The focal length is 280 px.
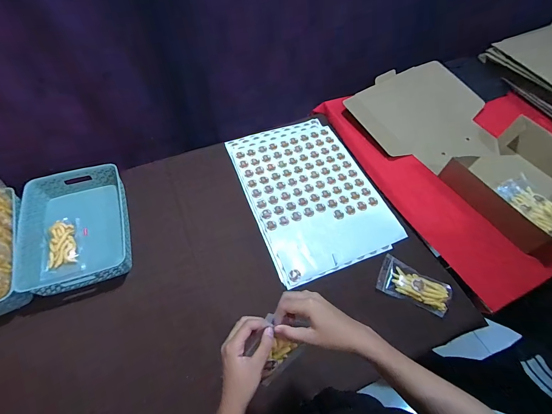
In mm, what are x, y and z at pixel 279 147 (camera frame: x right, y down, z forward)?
(11, -197, 933)

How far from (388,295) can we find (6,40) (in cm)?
98.2

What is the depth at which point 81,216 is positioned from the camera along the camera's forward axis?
743 mm

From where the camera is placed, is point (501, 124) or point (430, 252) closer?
point (430, 252)

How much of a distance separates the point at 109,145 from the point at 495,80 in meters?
1.387

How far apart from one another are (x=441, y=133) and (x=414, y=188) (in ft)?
0.835

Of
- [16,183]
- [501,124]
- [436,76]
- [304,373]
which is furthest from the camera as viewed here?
[501,124]

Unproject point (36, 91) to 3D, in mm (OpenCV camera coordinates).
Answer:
(-533, -256, 625)

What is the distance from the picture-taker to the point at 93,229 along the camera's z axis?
0.737 m

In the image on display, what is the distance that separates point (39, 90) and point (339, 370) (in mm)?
916

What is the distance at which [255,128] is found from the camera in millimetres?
957

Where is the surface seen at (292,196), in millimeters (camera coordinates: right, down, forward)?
(48, -30, 837)

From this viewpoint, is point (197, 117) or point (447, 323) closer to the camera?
point (447, 323)

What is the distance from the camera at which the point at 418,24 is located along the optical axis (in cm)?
95.7

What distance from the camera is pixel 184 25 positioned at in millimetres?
677

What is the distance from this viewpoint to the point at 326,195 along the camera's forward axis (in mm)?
846

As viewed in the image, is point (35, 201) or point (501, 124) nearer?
point (35, 201)

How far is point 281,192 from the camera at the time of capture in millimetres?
845

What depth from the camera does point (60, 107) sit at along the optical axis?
0.665 m

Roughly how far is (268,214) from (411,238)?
40.2 centimetres

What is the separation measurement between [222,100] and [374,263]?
63.2 cm

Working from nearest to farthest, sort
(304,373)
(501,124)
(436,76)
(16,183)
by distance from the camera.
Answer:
(304,373)
(16,183)
(436,76)
(501,124)

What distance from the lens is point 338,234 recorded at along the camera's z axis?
78.3cm
